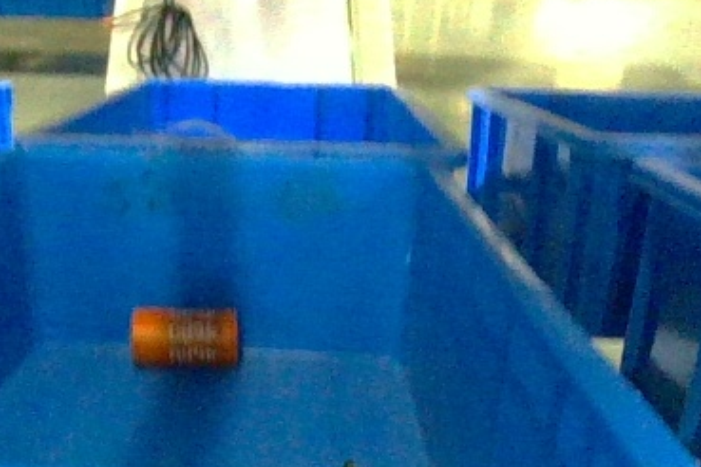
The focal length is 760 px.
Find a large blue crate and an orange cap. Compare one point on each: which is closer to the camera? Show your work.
Large blue crate: pixel (549, 154), depth ≈ 68.3 cm
Orange cap: pixel (170, 336), depth ≈ 55.5 cm
Compare the depths: 55.5 < 68.3
Answer: orange cap
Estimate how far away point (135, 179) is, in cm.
56.0
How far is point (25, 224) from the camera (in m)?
0.569
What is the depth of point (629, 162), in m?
0.573
